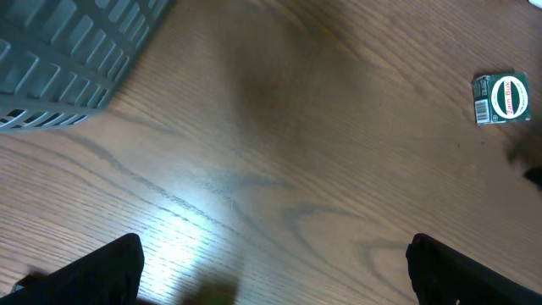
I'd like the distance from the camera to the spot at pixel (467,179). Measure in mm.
379 millimetres.
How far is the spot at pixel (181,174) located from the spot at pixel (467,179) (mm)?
382 millimetres.
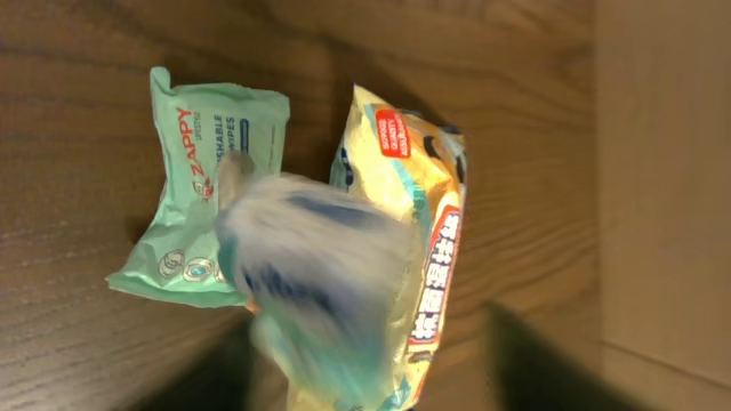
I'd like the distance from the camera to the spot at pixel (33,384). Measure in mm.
170 millimetres.
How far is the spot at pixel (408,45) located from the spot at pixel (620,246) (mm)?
373 millimetres.
